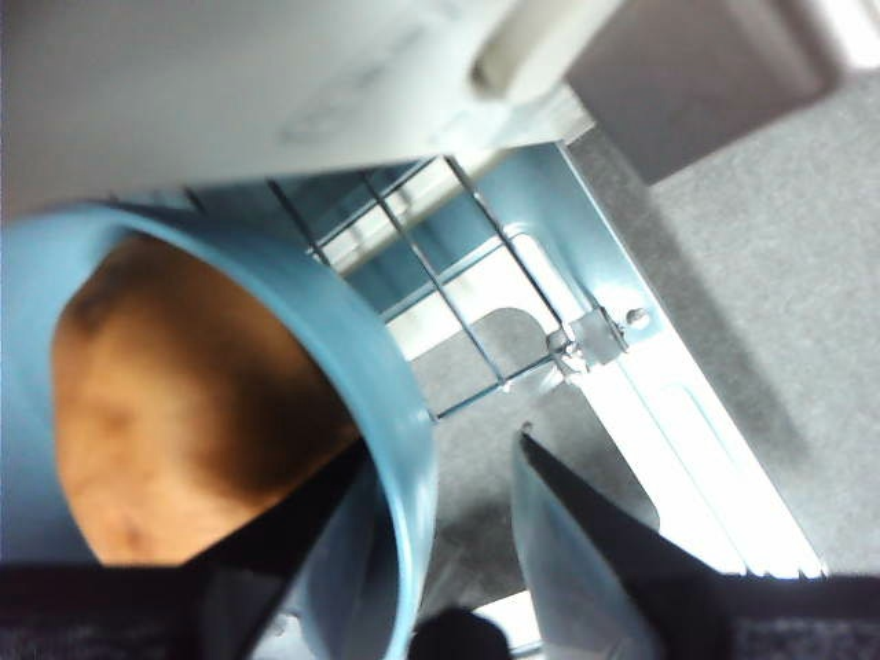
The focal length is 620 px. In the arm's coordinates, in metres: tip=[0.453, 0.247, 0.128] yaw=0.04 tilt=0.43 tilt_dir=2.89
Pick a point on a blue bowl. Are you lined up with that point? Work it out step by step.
Blue bowl: at (373, 399)
Going straight down, the gripper lands at: (450, 447)
Error right in the picture ≈ -0.002 m
Error up in the picture ≈ 0.021 m
Picture right, in the arm's axes = (cos(yaw), sin(yaw)) = (cos(0.04), sin(0.04)) = (0.999, 0.040)
Picture up, in the arm's axes = (-sin(yaw), cos(yaw)) = (-0.040, 0.999)
Move = error right · picture right + error up · picture up = -0.002 · (0.999, 0.040) + 0.021 · (-0.040, 0.999) = (-0.003, 0.021) m
New position = tip + move = (0.453, 0.247) + (-0.003, 0.021) = (0.450, 0.268) m
Distance to move = √((-0.003)² + 0.021²) = 0.021 m
Lined up (within 0.02 m)? 0.021 ≥ 0.02, so no
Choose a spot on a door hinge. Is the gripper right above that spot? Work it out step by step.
Door hinge: at (591, 337)
Going straight down, the gripper lands at: (450, 447)
Error right in the picture ≈ 0.018 m
Error up in the picture ≈ 0.012 m
Picture right, in the arm's axes = (cos(yaw), sin(yaw)) = (cos(0.04), sin(0.04)) = (0.999, 0.040)
Picture up, in the arm's axes = (-sin(yaw), cos(yaw)) = (-0.040, 0.999)
Move = error right · picture right + error up · picture up = 0.018 · (0.999, 0.040) + 0.012 · (-0.040, 0.999) = (0.018, 0.013) m
New position = tip + move = (0.453, 0.247) + (0.018, 0.013) = (0.471, 0.260) m
Distance to move = √(0.018² + 0.013²) = 0.022 m
Lined up (within 0.02 m)? 0.022 ≥ 0.02, so no
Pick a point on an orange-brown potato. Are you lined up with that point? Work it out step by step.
Orange-brown potato: at (180, 399)
Going straight down, the gripper lands at: (450, 447)
Error right in the picture ≈ -0.039 m
Error up in the picture ≈ 0.017 m
Picture right, in the arm's axes = (cos(yaw), sin(yaw)) = (cos(0.04), sin(0.04)) = (0.999, 0.040)
Picture up, in the arm's axes = (-sin(yaw), cos(yaw)) = (-0.040, 0.999)
Move = error right · picture right + error up · picture up = -0.039 · (0.999, 0.040) + 0.017 · (-0.040, 0.999) = (-0.040, 0.015) m
New position = tip + move = (0.453, 0.247) + (-0.040, 0.015) = (0.413, 0.262) m
Distance to move = √((-0.040)² + 0.015²) = 0.043 m
Lined up (within 0.02 m)? 0.043 ≥ 0.02, so no
